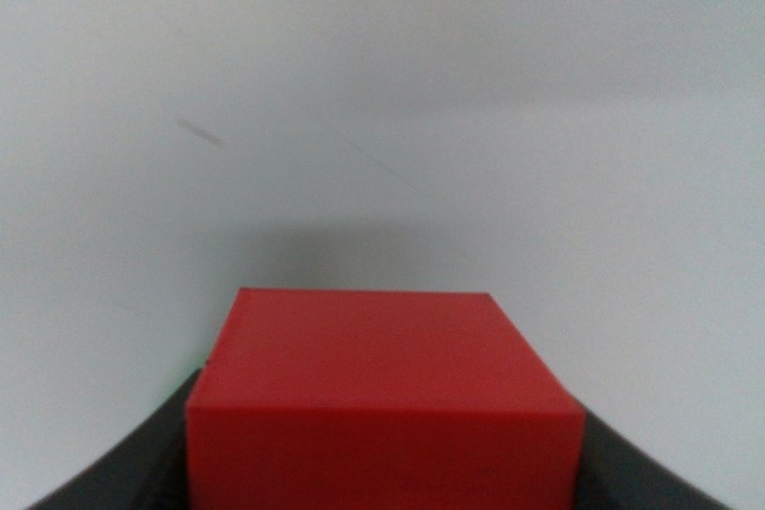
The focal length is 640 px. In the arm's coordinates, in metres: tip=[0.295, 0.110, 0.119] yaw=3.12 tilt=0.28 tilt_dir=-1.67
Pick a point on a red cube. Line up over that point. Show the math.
Red cube: pixel (383, 397)
Where the gripper would land: (358, 431)
Gap right in the image ≈ 0.002 m
Gap up in the image ≈ 0.016 m
Image right, in the arm's axes = (cos(yaw), sin(yaw)) = (cos(3.12), sin(3.12)) = (-1.000, 0.022)
Image up, in the arm's axes = (-sin(yaw), cos(yaw)) = (-0.022, -1.000)
Move = gap right * image right + gap up * image up = 0.002 * (-1.000, 0.022) + 0.016 * (-0.022, -1.000) = (-0.002, -0.016) m
Target = tip + move = (0.295, 0.110) + (-0.002, -0.016) = (0.293, 0.094) m
Distance to move = sqrt((-0.002)^2 + (-0.016)^2) = 0.016 m
Lined up before the move (within 0.02 m)? 0.016 < 0.02, so yes
